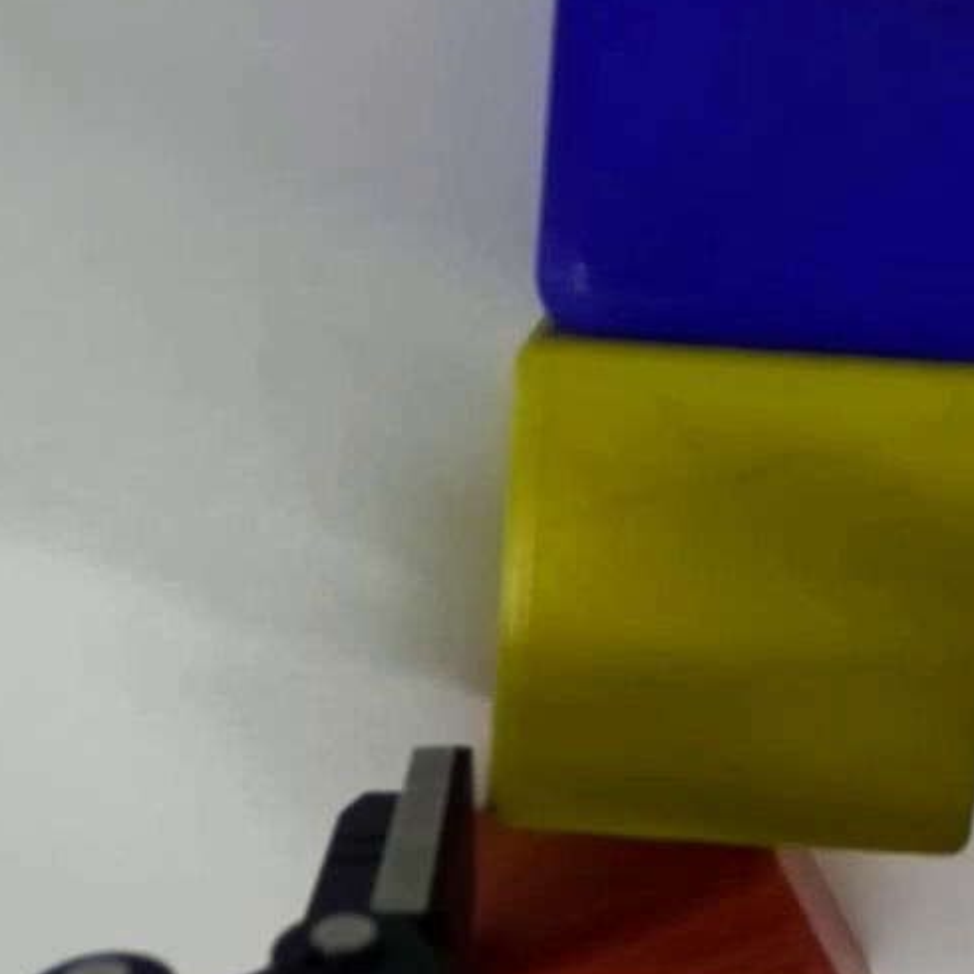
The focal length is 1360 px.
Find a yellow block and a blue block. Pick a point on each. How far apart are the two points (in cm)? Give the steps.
Yellow block: at (764, 501), depth ≈ 12.9 cm
Blue block: at (825, 78), depth ≈ 11.8 cm
Difference in the image plane ≈ 3.6 cm
Depth difference = 12.9 - 11.8 = 1.1 cm
Distance = √(difference in the image plane² + depth difference²) = √(3.6² + 1.1²) = 3.8 cm
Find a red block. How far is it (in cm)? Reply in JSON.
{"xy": [684, 933], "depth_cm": 14.8}
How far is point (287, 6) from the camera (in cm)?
16.3
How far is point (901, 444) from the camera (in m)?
0.13
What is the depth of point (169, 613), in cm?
18.5
